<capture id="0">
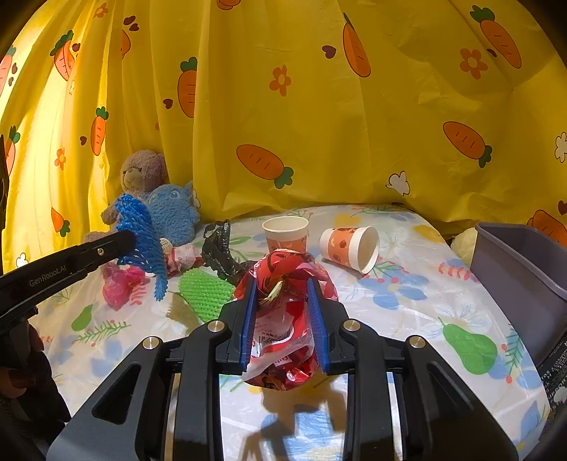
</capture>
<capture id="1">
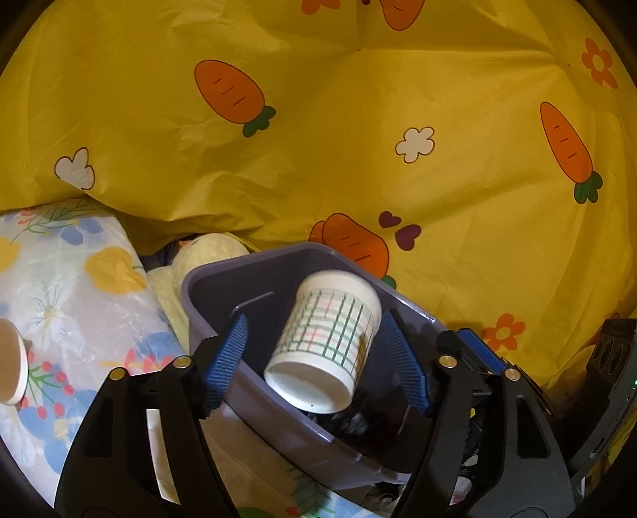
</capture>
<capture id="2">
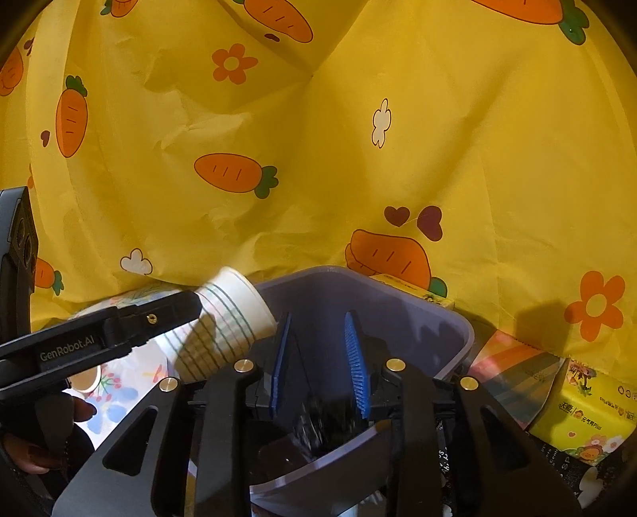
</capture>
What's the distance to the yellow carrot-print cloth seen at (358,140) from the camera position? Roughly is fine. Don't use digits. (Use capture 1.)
fifteen inches
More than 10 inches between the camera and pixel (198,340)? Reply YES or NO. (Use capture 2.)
NO
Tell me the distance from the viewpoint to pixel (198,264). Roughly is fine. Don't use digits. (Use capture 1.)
eleven inches
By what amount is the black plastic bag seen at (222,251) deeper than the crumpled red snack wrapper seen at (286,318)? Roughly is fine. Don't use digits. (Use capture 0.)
seven inches
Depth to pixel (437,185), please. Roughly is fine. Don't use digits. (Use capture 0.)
seventeen inches
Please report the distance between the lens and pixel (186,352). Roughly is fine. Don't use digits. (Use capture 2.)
five inches
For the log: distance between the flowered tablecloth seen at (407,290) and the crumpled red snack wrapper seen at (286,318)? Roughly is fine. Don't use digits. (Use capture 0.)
nine inches
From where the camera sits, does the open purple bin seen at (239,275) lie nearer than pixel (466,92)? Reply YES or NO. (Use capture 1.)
YES
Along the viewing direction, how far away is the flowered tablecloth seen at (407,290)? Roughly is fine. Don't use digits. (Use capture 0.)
ten inches
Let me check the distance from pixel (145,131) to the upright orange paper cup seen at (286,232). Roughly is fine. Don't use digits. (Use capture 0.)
twenty-five inches
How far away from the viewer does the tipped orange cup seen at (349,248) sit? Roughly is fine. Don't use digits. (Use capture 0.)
twelve inches
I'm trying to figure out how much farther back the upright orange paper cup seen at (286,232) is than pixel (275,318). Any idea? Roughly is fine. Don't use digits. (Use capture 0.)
seven inches
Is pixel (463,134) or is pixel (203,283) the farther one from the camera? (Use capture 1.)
pixel (463,134)
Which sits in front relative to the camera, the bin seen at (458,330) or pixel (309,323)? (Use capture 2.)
the bin seen at (458,330)
